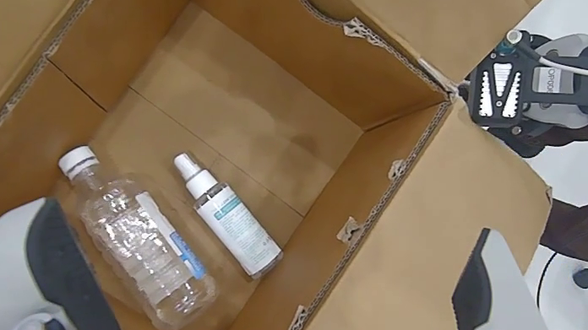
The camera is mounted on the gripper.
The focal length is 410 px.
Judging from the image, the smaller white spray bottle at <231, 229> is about 0.139 meters long.
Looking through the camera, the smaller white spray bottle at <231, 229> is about 0.385 meters away.
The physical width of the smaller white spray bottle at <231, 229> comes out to 0.040 meters.
